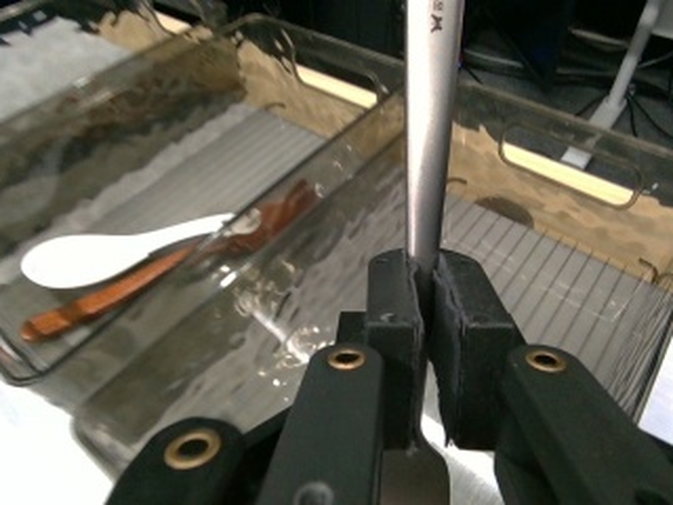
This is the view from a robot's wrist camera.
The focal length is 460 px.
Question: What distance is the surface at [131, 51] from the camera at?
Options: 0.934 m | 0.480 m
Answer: 0.480 m

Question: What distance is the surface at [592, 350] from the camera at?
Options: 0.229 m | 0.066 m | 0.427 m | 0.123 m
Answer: 0.229 m

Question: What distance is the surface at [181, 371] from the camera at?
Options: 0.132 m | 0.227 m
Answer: 0.227 m

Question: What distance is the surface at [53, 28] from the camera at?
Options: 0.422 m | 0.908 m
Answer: 0.422 m

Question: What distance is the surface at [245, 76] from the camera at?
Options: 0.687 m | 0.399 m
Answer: 0.399 m

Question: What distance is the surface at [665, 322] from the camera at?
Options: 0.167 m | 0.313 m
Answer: 0.167 m

